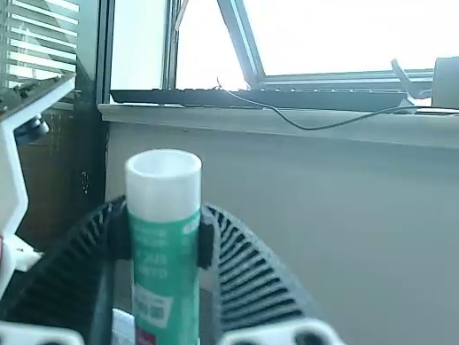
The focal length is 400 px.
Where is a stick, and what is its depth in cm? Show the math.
Pixel: (162, 248)
Edges: (130, 246), (198, 246)
Span in the image = 198 − 130 = 68 px
True span ≈ 1.9 cm
Depth = focal length × true span / span in the image = 400 × 1.9 / 68 = 11.2 cm
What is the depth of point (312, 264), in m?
0.46
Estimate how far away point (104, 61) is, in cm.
76.2
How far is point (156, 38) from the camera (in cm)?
84.2
